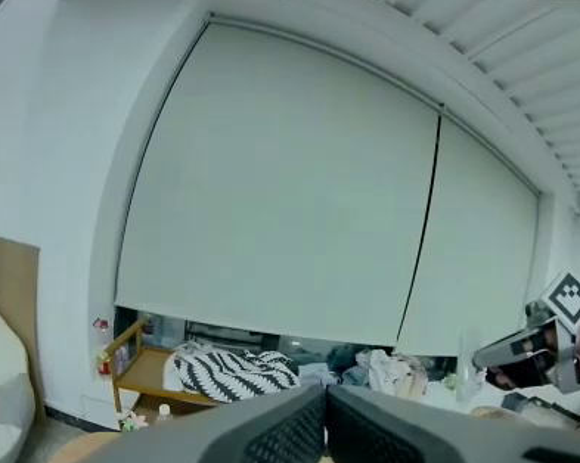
[request] What's the range from the camera to the surface at (439, 317)? (in m) Format: JSON
[reply] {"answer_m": 1.36}
[request] How far is the surface at (442, 189) from me, looking through this camera? (in m) Format: JSON
[reply] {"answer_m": 1.43}
[request] Say the depth of the surface at (475, 384). (in m) Format: JSON
[reply] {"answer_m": 0.20}
[request] camera to the surface at (188, 210) longer than camera to the surface at (413, 161)? Format: JSON
[reply] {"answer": false}
[request] How far is the surface at (161, 307) from where the picture was taken? (in m) Format: JSON
[reply] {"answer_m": 1.10}
[request] Find out if the surface at (343, 205) is farther than 0.53 m from the camera
Format: JSON
[reply] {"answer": true}
[request] Find the real distance, not the image one, between the surface at (161, 307) and the surface at (442, 189). (in m) Format: JSON
[reply] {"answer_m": 1.97}
